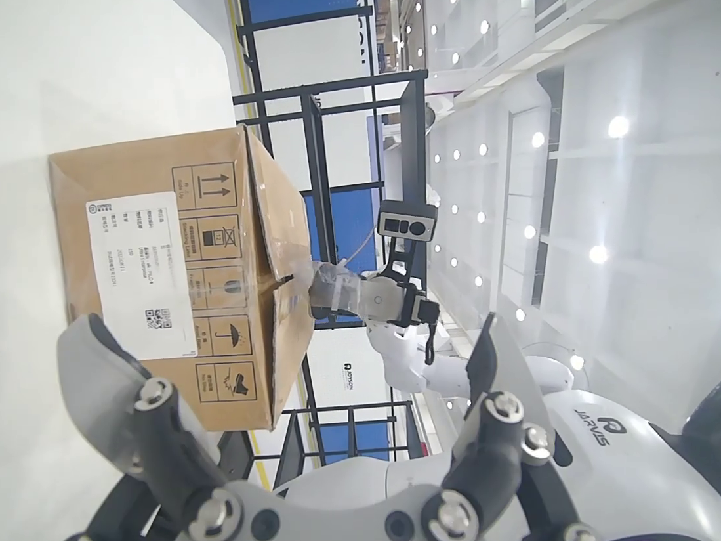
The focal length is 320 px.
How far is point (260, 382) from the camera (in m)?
0.25
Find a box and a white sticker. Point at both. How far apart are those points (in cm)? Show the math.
Box: pixel (185, 237), depth ≈ 23.6 cm
White sticker: pixel (135, 232), depth ≈ 23.6 cm
Difference across the image ≈ 4.0 cm
Depth difference = 23.6 - 23.6 = 0.0 cm
Straight-line distance = √(difference across the image² + depth difference²) = √(4.0² + 0.0²) = 4.0 cm
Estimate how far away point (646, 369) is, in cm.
383.4
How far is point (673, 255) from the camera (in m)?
3.65
